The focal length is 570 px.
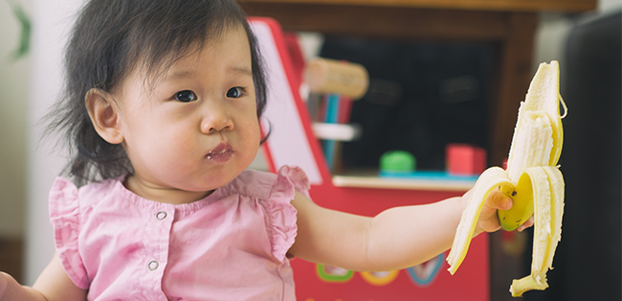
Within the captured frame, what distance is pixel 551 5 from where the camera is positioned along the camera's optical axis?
3.38ft

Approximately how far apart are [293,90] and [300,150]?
0.30ft

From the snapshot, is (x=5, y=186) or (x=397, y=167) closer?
(x=397, y=167)

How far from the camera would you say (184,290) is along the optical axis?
494mm

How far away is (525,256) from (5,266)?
4.34 feet

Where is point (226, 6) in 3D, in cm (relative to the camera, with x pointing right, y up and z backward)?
(-8, 13, -50)

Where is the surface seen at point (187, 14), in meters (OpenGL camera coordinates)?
(-0.11, 0.11, -0.48)

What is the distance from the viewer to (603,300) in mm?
1142

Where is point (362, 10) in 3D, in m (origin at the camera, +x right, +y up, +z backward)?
(0.10, 0.27, -1.11)

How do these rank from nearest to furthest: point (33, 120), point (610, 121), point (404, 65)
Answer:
point (33, 120), point (610, 121), point (404, 65)

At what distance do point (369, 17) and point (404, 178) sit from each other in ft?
1.23

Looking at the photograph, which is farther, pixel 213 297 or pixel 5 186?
pixel 5 186

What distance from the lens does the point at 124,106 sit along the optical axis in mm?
500

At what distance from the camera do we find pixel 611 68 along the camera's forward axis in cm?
114

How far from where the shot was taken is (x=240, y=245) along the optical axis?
511 millimetres

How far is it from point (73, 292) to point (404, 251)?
32 cm

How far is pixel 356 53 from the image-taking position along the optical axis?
4.90ft

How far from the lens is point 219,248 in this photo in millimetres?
503

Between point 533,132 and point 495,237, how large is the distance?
2.43 ft

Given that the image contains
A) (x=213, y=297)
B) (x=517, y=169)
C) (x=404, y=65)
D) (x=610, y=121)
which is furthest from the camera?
(x=404, y=65)

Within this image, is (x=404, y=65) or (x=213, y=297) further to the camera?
(x=404, y=65)

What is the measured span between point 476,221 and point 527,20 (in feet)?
2.57

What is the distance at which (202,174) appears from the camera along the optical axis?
1.57 ft
